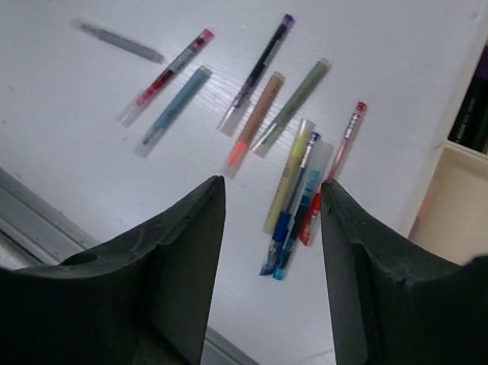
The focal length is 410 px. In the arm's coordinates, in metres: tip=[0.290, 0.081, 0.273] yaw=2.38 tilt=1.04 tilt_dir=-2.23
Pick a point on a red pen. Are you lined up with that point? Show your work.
Red pen: pixel (312, 222)
Where the gripper would land if lowered vertically: (328, 194)
Offset right in the image ≈ -0.016 m
Offset up in the image ≈ -0.027 m
Image right, in the arm's axes = (cos(yaw), sin(yaw)) = (cos(2.38), sin(2.38)) = (-0.724, 0.690)
Image up, in the arm's axes = (-sin(yaw), cos(yaw)) = (-0.690, -0.724)
Move = offset right · image right + offset up · image up = -0.016 · (-0.724, 0.690) + (-0.027) · (-0.690, -0.724) = (0.030, 0.009) m
Goal = tip + move = (0.290, 0.081) + (0.030, 0.009) = (0.320, 0.090) m
Length of the move = √(0.030² + 0.009²) = 0.031 m
Lined up (within 0.02 m)? 0.031 ≥ 0.02, so no
